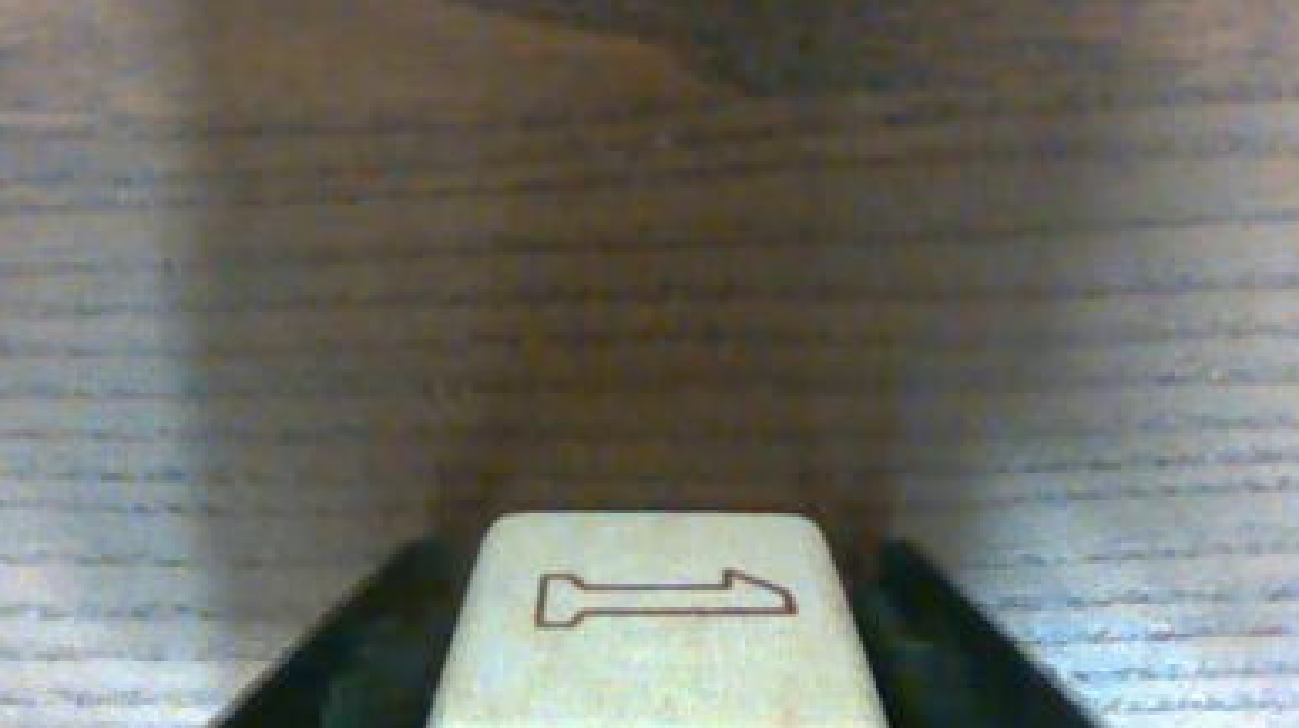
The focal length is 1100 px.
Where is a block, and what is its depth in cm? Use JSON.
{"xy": [656, 692], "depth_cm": 6.9}
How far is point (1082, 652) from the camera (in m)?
0.10
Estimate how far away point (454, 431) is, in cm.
9.4
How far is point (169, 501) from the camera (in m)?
0.10
